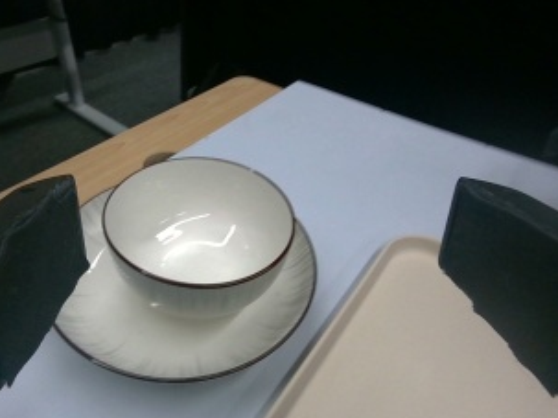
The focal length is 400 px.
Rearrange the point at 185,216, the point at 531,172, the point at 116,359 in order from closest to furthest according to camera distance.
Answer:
1. the point at 116,359
2. the point at 185,216
3. the point at 531,172

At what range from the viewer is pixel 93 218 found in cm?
28.9

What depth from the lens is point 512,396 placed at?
25.6 cm

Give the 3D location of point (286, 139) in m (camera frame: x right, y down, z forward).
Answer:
(0.007, -0.078, 0.453)

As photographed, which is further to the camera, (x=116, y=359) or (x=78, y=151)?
(x=78, y=151)

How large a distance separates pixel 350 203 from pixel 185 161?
170 millimetres

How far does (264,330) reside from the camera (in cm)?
25.2

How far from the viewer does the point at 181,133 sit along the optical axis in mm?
476

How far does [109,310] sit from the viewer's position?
253mm

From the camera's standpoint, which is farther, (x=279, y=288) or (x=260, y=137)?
(x=260, y=137)

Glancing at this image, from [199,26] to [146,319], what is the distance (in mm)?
1159

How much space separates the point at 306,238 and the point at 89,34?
216.1 cm

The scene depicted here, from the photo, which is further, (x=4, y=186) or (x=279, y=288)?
(x=4, y=186)

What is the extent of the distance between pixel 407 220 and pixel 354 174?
0.075m

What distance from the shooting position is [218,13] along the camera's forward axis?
1.134 metres

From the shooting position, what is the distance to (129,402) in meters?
0.220

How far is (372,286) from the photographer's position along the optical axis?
0.303 meters

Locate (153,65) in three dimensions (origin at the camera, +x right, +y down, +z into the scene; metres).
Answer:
(-0.693, -0.794, 2.147)

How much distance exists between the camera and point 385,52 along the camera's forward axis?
80.6 cm

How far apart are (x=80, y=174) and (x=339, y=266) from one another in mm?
280

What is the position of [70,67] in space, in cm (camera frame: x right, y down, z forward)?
(-86.6, -59.2, 157.7)

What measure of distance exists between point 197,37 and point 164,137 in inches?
35.33

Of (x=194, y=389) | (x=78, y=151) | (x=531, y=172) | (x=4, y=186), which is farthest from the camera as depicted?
(x=78, y=151)
